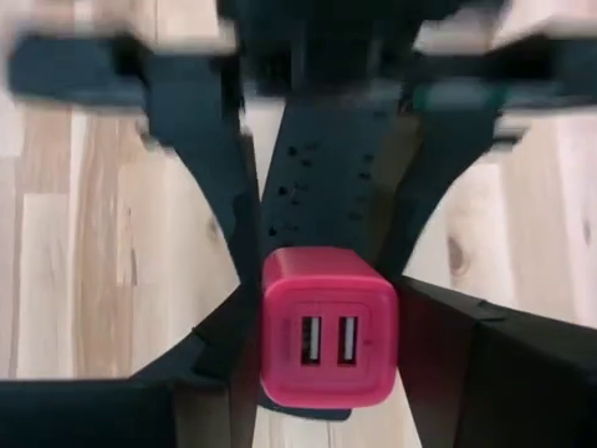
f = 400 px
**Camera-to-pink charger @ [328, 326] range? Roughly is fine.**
It's 4 inches away.

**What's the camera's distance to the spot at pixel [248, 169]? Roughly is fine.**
About 5 inches from the camera.

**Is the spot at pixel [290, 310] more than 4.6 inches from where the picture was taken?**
No.

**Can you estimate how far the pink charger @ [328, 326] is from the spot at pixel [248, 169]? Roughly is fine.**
I'd say 2 inches.

